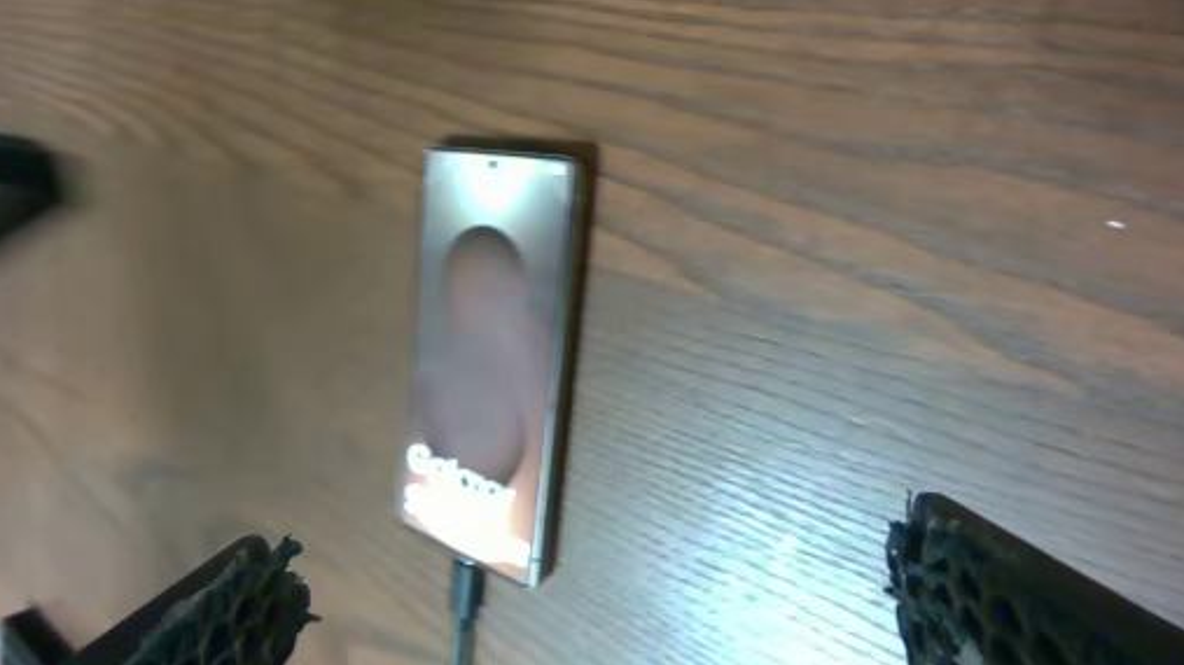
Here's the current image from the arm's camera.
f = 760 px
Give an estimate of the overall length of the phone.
approximately 15.9 cm
